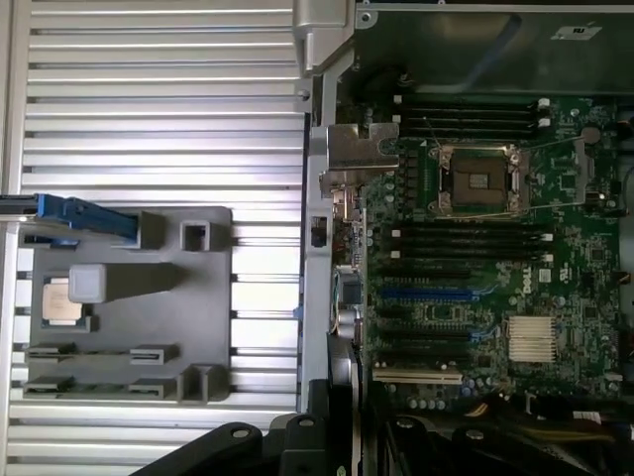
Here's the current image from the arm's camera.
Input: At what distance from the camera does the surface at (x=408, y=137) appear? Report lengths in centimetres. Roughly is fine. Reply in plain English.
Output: The range from the camera to the surface at (x=408, y=137) is 40 centimetres.
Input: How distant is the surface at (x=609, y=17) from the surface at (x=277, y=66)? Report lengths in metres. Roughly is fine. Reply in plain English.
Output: A straight line from the surface at (x=277, y=66) to the surface at (x=609, y=17) would be 0.30 metres long.
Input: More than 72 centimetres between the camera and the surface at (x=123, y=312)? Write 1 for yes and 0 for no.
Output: 0
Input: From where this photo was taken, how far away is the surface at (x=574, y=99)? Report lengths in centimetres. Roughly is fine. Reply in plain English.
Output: Along the camera's viewing axis, the surface at (x=574, y=99) is 40 centimetres out.
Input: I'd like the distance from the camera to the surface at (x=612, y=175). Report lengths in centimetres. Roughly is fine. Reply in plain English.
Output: In camera coordinates, the surface at (x=612, y=175) has a depth of 40 centimetres.
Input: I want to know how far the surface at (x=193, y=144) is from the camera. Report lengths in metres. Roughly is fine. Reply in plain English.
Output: The surface at (x=193, y=144) has a depth from the camera of 0.44 metres.
